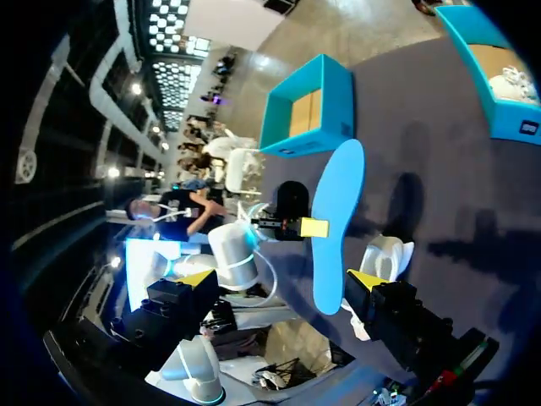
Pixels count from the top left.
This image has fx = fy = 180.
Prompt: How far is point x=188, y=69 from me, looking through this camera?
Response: About 467.2 centimeters.

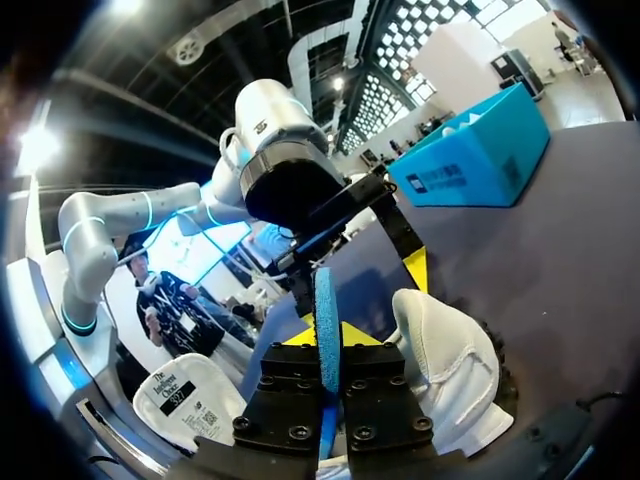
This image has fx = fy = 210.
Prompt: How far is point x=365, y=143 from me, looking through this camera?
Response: About 701.0 centimeters.

